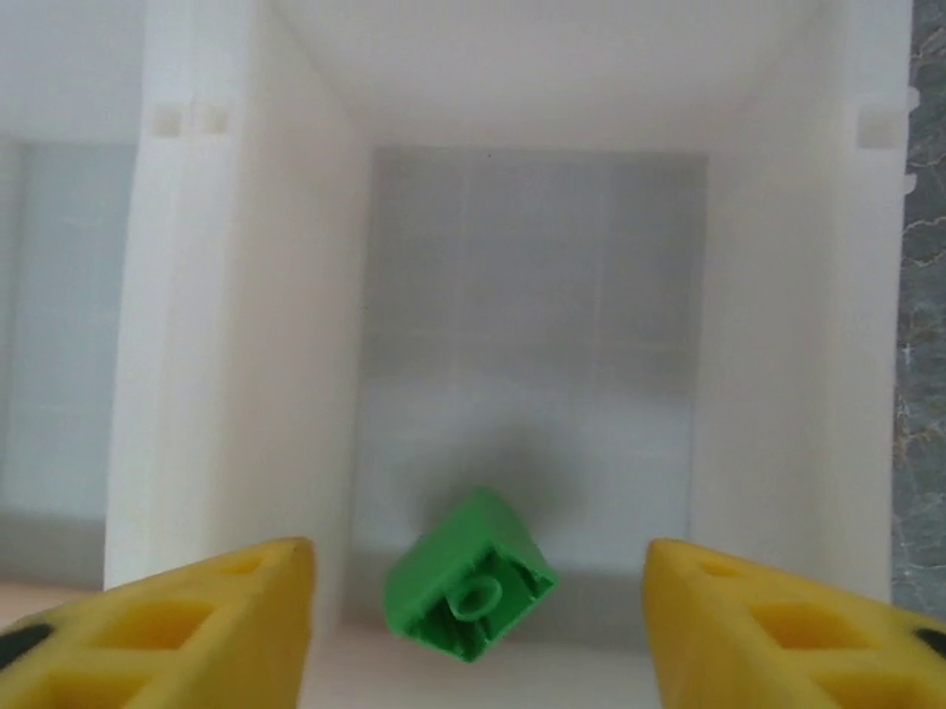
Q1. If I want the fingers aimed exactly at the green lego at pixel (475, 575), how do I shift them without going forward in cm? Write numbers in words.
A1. left zero centimetres, down three centimetres

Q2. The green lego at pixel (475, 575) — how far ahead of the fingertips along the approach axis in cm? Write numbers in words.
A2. two centimetres

